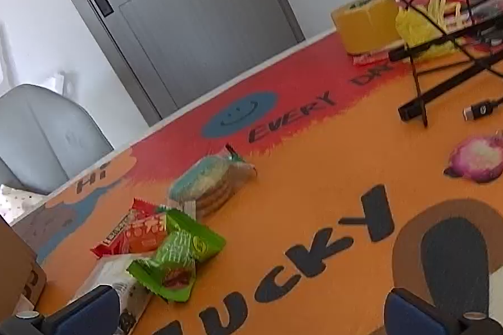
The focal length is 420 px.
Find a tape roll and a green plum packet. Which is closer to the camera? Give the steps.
Tape roll: at (366, 22), depth ≈ 42.0 cm
Green plum packet: at (170, 274), depth ≈ 25.8 cm
Depths: 25.8 < 42.0
Closer to the camera: green plum packet
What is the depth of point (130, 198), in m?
0.42
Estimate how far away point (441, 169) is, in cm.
24.6
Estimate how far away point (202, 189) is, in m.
0.32
